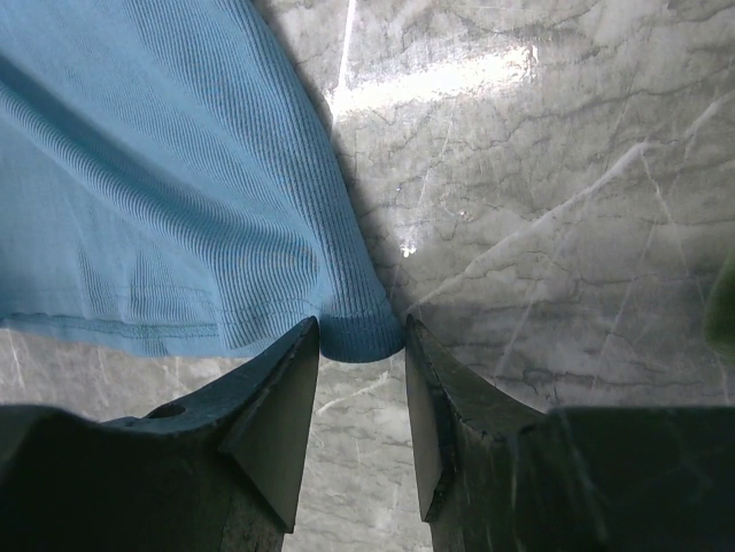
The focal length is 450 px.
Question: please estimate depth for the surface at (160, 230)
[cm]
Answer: 19

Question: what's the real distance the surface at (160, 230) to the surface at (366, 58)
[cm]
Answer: 12

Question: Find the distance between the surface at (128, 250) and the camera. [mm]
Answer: 225

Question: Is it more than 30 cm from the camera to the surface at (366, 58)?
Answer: No

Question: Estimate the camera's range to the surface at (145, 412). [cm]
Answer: 28

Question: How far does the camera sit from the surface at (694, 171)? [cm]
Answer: 10

